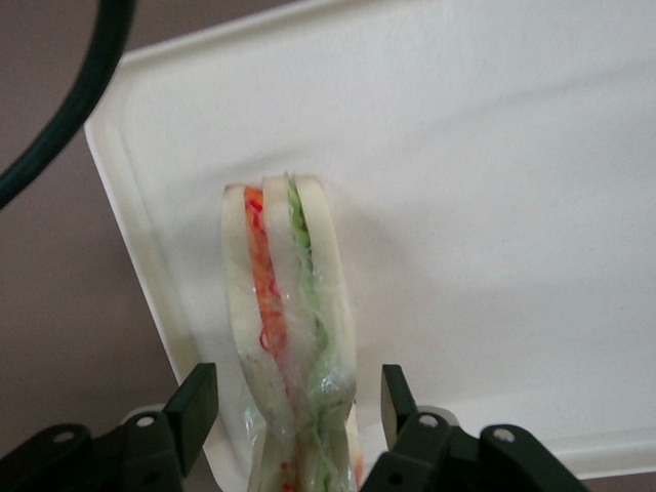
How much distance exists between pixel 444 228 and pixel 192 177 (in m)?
0.13

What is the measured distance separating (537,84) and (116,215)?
215 millimetres

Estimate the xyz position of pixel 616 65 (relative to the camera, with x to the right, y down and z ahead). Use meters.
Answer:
(0.126, -0.082, 0.174)

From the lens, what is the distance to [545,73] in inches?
6.96

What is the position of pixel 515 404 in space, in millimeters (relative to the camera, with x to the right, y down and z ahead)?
(104, 86, 223)

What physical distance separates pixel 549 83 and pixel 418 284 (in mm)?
111

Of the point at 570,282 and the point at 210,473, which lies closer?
the point at 570,282

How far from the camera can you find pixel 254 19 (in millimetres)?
180

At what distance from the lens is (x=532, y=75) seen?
177mm

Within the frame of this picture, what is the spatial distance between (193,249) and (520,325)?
178 millimetres

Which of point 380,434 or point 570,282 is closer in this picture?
point 570,282

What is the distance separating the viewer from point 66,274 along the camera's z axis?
226 millimetres

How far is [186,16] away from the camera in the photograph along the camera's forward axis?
0.602ft

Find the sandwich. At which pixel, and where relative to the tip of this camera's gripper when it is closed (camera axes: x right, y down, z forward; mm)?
(287, 308), offset (-5, -30, -7)

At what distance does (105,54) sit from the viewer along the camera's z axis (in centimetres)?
18.9

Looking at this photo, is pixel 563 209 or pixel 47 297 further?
pixel 47 297

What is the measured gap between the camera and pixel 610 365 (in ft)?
0.70

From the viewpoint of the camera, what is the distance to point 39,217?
0.22 meters

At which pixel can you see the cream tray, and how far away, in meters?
(513, 205), 0.194 meters
